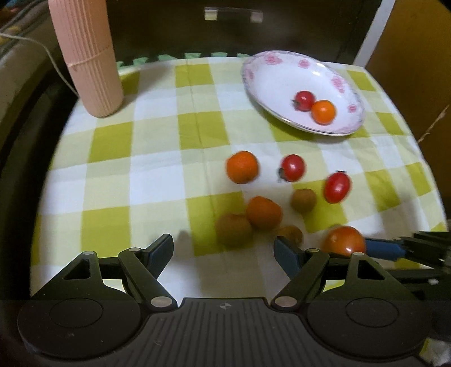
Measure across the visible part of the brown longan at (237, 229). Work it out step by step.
Real span ≈ 3.1 cm
Edge pixels: (216, 232), (252, 228)
Span in pixels = √((252 − 216)² + (232 − 228)²) = 36 px
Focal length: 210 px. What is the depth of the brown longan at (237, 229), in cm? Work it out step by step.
Distance from the camera = focal length × real span / span in pixels = 210 × 3.1 / 36 = 18.1 cm
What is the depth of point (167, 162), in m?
0.215
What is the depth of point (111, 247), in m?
0.170
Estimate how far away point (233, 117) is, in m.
0.252
